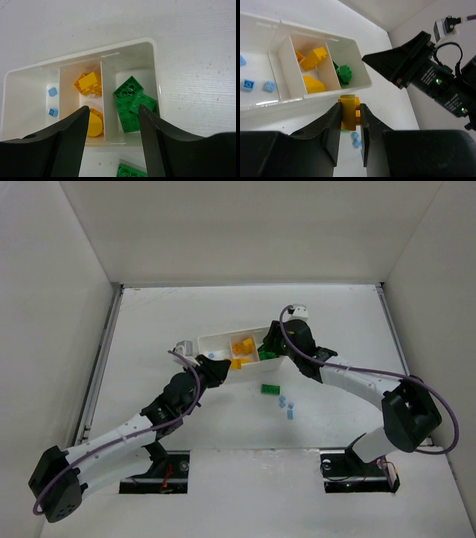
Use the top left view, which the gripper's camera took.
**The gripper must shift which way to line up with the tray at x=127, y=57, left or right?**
Right.

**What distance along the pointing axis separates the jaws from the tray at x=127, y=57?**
10.3cm.

